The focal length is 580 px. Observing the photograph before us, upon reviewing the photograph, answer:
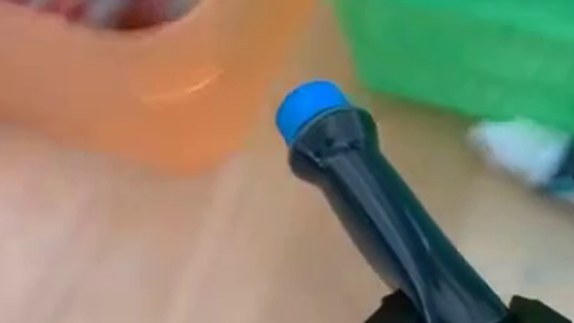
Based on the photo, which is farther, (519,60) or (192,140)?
(192,140)

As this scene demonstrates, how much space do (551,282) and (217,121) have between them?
0.109 m

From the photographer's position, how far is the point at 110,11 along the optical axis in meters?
0.193

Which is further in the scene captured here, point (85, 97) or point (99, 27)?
point (99, 27)

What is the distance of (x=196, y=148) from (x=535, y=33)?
102mm

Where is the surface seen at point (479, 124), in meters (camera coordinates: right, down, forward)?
(0.062, -0.012, 0.179)

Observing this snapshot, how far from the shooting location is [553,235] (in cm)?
16.2

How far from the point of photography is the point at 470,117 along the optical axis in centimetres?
17.7

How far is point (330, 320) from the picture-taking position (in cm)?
15.7

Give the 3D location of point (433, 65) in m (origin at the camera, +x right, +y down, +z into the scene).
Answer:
(0.041, -0.027, 0.158)

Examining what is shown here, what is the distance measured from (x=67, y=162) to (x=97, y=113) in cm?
2.9

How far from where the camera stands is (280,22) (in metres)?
0.209

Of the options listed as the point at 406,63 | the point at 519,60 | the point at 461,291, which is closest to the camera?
the point at 461,291

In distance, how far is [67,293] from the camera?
0.168m

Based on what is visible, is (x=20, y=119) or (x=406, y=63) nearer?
(x=406, y=63)

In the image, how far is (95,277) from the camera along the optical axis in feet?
0.558

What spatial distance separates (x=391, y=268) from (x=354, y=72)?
107 millimetres

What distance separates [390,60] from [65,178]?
10.2 cm

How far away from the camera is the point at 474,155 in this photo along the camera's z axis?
0.178 metres

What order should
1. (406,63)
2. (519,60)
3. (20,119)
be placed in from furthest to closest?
(20,119), (406,63), (519,60)

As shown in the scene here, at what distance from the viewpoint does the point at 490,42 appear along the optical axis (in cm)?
14.0

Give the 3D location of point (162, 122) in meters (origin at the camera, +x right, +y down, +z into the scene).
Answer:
(-0.032, -0.010, 0.166)

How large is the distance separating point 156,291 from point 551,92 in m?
0.121
